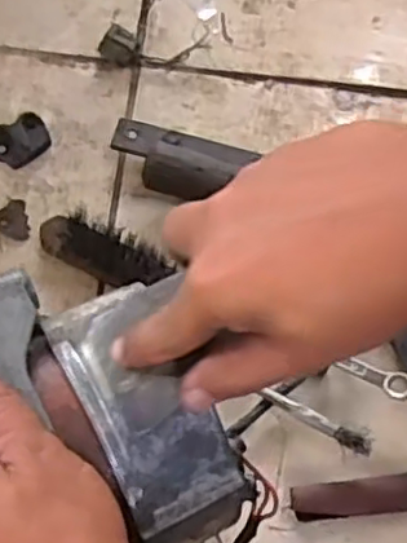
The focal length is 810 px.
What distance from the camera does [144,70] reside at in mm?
710

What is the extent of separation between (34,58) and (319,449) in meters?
0.407

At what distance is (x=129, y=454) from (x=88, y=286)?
282 mm

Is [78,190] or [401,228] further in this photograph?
[78,190]

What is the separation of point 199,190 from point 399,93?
0.218 metres

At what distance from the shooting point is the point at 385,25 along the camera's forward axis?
0.758 meters

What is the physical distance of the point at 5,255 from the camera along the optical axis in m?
0.630

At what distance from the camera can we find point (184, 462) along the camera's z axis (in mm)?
363

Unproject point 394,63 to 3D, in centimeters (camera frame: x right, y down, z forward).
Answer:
(16.6, -18.0, 73.6)

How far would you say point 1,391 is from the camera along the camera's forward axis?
33.2cm

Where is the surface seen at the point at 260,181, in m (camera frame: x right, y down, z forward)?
(0.020, -0.032, 0.294)

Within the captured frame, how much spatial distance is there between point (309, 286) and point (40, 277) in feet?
1.279

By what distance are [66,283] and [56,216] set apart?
53 mm

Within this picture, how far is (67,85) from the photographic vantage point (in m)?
0.702

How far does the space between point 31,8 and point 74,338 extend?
45.4 centimetres

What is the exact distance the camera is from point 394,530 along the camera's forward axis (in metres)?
0.573

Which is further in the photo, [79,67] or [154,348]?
[79,67]

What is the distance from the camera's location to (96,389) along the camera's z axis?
359mm

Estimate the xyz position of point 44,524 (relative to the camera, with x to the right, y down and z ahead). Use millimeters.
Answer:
(-58, 93, 291)

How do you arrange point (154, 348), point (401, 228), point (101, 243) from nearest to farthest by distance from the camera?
point (401, 228) → point (154, 348) → point (101, 243)

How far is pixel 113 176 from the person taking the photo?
0.667 meters

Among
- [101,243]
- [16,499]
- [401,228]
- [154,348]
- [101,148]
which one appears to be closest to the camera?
[401,228]

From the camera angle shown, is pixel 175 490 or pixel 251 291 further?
pixel 175 490
